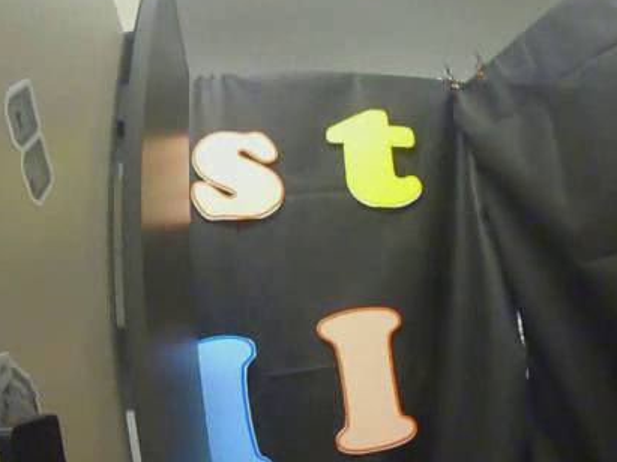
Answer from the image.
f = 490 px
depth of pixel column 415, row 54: 126 cm.
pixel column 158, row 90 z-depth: 43 cm.
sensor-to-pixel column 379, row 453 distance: 77 cm.
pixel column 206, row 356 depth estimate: 72 cm.
